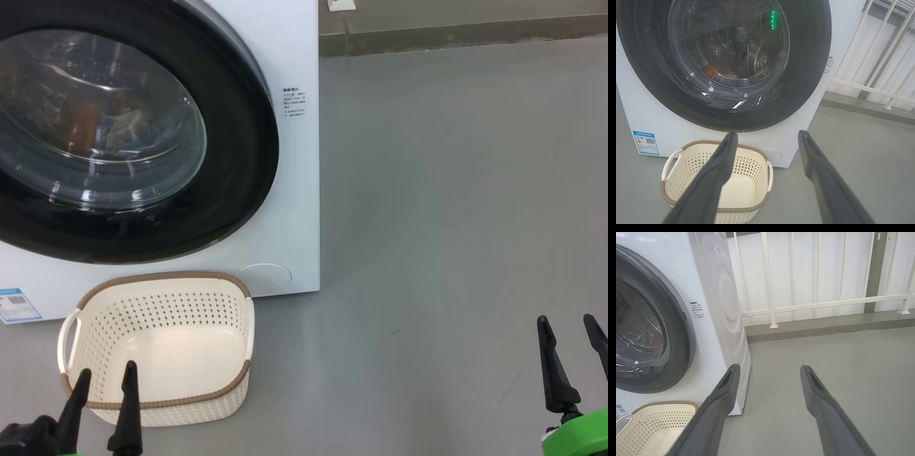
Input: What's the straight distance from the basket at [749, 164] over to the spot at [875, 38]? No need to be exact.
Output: Roughly 134 cm.
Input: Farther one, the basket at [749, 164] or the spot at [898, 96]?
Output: The spot at [898, 96].
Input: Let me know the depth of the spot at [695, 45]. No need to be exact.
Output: Roughly 40 cm.
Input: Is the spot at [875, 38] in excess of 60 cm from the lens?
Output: Yes.
